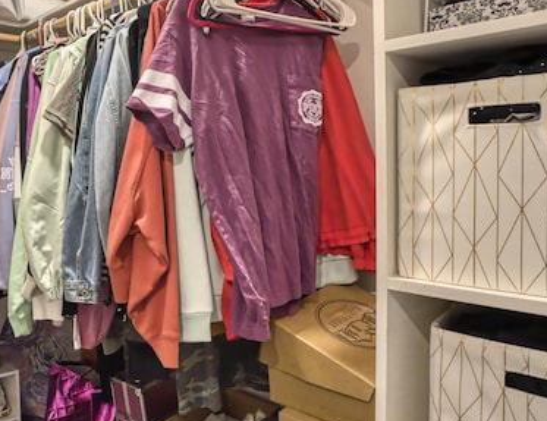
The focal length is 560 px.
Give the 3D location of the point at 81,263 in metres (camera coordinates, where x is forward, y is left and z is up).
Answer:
(1.21, 0.42, -0.12)

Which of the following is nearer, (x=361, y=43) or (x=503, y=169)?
(x=503, y=169)

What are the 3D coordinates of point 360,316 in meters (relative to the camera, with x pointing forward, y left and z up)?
(1.25, -0.18, -0.23)

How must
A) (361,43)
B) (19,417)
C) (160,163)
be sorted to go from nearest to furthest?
(160,163)
(361,43)
(19,417)

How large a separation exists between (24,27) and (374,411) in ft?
6.77

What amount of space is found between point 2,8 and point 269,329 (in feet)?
6.05

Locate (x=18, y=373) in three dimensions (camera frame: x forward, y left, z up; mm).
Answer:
(2334, 1079, -687)

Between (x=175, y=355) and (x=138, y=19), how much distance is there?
0.73 meters

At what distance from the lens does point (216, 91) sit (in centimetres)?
110

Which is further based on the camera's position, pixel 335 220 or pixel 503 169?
pixel 335 220

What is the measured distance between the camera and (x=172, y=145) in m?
1.09

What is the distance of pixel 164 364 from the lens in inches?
42.5

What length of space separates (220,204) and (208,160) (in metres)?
0.09

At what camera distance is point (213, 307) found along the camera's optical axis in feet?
3.73

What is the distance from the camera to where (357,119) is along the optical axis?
1318 mm

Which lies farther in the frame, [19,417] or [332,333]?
[19,417]

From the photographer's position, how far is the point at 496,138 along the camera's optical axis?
33.3 inches

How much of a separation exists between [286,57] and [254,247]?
44cm

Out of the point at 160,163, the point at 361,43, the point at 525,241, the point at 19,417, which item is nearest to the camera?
the point at 525,241

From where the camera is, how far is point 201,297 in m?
1.11

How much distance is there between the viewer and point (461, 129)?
0.88 m

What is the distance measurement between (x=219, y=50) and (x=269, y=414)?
1.00 metres

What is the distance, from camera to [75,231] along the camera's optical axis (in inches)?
48.9
